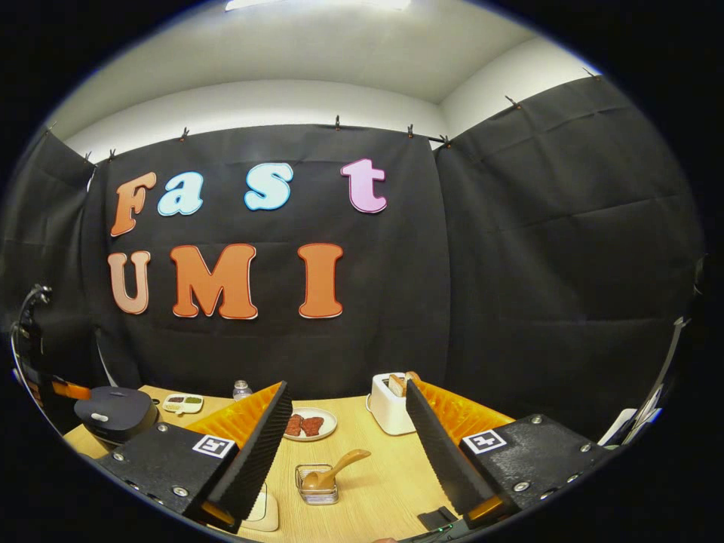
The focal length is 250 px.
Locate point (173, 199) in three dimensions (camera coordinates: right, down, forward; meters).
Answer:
(-0.780, -0.350, 0.725)

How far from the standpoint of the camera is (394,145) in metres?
1.008

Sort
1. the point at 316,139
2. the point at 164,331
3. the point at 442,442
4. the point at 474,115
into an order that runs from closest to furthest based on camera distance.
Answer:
the point at 442,442, the point at 164,331, the point at 316,139, the point at 474,115

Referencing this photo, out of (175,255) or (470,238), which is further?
(470,238)

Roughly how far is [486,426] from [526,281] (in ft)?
2.578

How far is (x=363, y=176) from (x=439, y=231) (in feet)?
1.385

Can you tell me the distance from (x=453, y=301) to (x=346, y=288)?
478mm

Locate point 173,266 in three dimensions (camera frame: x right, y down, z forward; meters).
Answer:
(-0.728, -0.026, 0.720)

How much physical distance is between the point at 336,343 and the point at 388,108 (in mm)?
1774

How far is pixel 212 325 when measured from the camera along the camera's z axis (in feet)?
2.472

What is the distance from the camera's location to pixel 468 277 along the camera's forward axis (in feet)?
3.043

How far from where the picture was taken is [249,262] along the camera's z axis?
0.800 metres

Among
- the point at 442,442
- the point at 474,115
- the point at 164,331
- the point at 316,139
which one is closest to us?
the point at 442,442

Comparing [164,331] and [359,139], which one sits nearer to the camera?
[164,331]

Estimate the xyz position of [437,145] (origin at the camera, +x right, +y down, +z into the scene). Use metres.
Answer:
(0.432, -0.791, 1.116)

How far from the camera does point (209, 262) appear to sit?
760 millimetres

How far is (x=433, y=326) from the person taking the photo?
38.47 inches

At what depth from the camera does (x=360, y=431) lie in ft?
1.810

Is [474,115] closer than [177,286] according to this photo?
No

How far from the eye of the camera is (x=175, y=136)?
2.367ft

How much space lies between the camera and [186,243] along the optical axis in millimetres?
739

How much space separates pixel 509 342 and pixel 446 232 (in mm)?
593

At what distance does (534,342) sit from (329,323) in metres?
0.746
